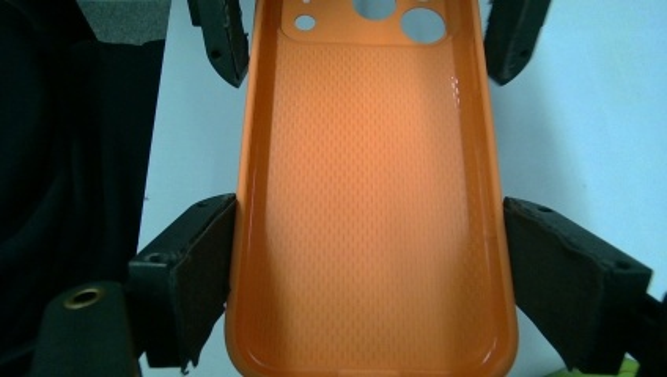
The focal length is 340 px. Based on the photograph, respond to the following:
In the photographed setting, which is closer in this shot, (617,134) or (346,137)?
(346,137)

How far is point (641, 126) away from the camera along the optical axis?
214mm

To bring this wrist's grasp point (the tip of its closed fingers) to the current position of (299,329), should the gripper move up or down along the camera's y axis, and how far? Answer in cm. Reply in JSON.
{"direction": "down", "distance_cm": 3.0}

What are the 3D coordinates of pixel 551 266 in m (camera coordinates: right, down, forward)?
(0.046, 0.016, 0.072)

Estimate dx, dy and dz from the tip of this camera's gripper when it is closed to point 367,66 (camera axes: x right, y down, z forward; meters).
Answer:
(0.003, -0.047, 0.001)

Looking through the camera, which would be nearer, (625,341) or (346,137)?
(625,341)

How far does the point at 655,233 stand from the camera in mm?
193

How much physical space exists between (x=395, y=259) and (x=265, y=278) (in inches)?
1.41

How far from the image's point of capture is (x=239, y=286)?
88mm

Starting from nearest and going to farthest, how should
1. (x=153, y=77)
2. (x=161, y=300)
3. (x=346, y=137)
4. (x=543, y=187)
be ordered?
1. (x=161, y=300)
2. (x=346, y=137)
3. (x=543, y=187)
4. (x=153, y=77)

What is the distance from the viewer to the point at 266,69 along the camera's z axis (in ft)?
0.351

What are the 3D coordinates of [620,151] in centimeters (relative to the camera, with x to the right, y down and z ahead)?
(17.7, -2.3, 20.8)

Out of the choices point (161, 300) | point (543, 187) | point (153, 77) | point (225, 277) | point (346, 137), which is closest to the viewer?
point (161, 300)

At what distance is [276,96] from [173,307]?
0.071 m

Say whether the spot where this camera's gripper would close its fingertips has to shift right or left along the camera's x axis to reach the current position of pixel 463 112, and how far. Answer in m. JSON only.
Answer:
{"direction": "right", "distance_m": 0.032}

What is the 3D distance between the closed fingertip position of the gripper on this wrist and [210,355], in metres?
0.120

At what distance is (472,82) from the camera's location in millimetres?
103

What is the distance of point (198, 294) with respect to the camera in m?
0.068

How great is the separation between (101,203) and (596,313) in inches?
13.28

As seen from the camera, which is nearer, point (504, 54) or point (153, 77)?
point (504, 54)

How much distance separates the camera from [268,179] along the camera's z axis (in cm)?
10.0

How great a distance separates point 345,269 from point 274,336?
0.99 inches

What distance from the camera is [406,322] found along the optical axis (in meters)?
0.089

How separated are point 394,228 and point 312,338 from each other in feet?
0.120

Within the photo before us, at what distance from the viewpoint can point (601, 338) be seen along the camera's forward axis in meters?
0.061

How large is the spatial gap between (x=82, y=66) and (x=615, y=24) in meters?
0.453

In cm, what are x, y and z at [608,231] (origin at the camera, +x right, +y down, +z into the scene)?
(15.6, 2.5, 19.2)
